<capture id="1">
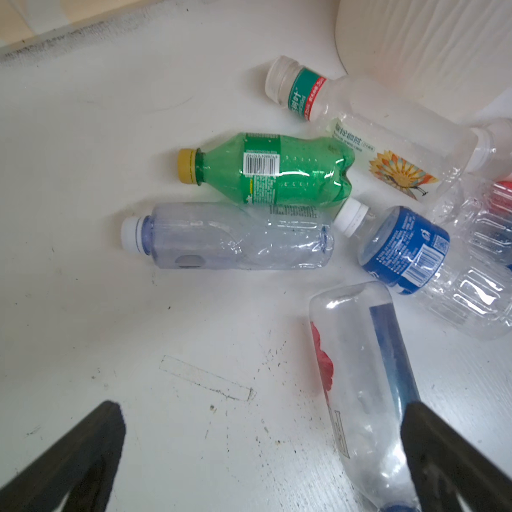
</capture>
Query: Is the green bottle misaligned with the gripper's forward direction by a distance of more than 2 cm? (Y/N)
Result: Y
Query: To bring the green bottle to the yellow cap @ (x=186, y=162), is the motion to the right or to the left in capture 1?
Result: Left
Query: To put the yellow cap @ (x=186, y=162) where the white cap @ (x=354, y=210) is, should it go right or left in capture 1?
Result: Right
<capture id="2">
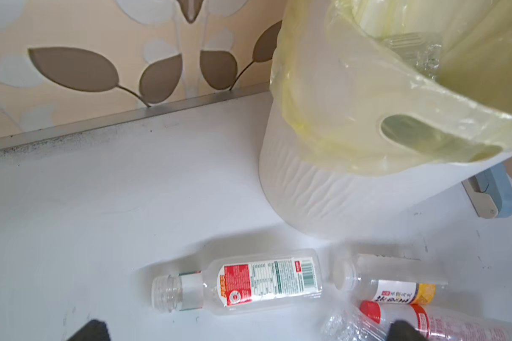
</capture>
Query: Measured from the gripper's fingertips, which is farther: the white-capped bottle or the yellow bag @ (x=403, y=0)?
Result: The yellow bag
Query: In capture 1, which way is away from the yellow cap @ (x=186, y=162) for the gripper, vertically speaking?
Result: Down
